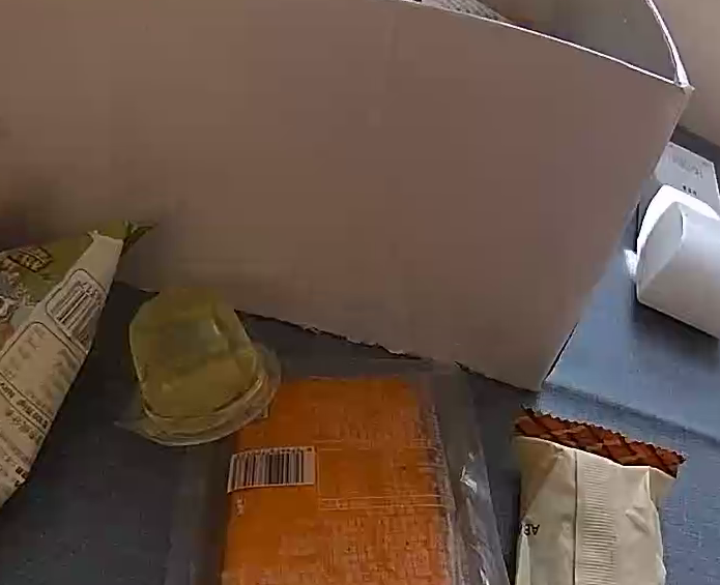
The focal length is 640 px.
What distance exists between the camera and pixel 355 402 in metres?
0.18

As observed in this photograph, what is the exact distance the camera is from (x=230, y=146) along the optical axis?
0.17m

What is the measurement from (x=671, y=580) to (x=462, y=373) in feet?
0.32

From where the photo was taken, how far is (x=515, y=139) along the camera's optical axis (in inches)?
5.93

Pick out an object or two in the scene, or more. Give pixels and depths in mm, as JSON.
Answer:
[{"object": "white cup", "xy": [685, 257], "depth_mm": 237}, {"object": "cream wafer packet", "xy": [592, 557], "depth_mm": 153}, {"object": "jelly cup", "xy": [198, 371], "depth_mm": 181}]

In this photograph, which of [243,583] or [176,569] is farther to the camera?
[176,569]

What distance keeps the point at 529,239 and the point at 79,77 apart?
5.19 inches

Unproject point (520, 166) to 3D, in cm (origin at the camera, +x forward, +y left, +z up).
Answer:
(15.6, -4.0, 3.3)

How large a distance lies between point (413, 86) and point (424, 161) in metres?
0.02

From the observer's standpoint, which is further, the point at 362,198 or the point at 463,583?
the point at 362,198

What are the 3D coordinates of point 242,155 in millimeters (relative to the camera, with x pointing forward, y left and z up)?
(174, 32, 39)

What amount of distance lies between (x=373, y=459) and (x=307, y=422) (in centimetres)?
2.3

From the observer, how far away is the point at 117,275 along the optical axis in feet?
0.73

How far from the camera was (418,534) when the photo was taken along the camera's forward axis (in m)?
0.14

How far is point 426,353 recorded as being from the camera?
211 millimetres

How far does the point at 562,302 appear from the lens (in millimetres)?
181

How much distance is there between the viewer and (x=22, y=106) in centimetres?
17.2

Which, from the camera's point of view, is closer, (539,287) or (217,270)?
(539,287)
